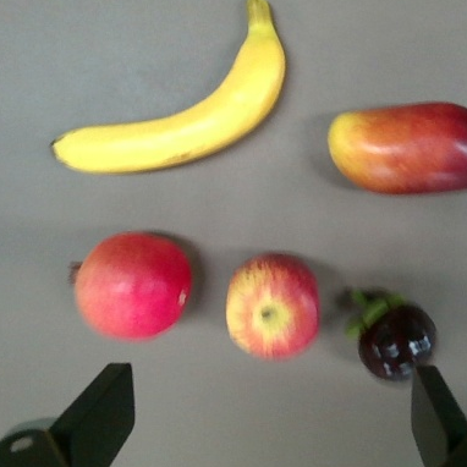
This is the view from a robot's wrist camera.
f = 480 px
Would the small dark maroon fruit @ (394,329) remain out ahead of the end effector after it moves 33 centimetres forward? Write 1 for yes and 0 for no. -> 0
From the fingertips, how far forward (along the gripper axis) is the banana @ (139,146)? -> About 17.8 centimetres.
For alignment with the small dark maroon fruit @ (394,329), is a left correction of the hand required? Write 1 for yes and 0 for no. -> 0
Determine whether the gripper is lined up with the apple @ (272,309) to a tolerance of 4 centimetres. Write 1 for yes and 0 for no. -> 1
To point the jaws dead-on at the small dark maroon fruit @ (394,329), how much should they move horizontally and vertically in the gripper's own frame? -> Right by 7.6 centimetres, down by 3.7 centimetres.
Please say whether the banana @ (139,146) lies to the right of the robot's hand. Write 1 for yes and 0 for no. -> 0
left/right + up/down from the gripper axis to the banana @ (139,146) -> Left by 10.5 centimetres, up by 9.3 centimetres.
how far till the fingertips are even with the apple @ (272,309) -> About 15.5 centimetres.
